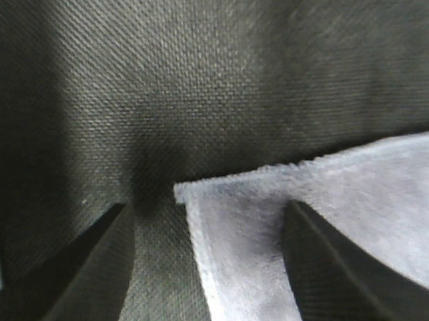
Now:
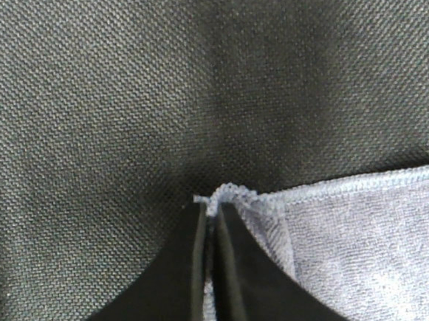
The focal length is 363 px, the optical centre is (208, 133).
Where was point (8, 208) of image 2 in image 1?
[85, 110]
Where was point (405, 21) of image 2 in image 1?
out of view
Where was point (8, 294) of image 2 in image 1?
[83, 201]
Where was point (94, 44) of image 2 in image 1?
out of view
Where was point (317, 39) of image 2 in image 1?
out of view
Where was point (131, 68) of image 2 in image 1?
out of view
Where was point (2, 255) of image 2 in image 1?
[78, 160]
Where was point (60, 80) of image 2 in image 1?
out of view
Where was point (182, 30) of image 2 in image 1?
out of view
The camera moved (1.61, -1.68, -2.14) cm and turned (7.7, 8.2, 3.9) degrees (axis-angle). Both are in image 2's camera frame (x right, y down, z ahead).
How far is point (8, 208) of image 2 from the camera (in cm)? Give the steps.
Match in image 1: (85, 110)
Lens distortion: small
Without the rotation = (85, 110) rotated by (-7.7, -8.2, -3.9) degrees = (24, 170)
Shift in y = 170 - 208 = -38 px
Pixels from centre = 170 - 133 = 37 px
Depth = (focal length * move down - pixels from centre * move ahead) / shift = (363 * (-1.68) - 37 * (-2.14)) / (-38) = (-609.84 - (-79.18)) / (-38) = -530.66 / (-38) = 14.0 cm
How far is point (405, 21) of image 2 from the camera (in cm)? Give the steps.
Match in image 1: out of view, so can't triangulate
Depth by eye: about 13.8 cm
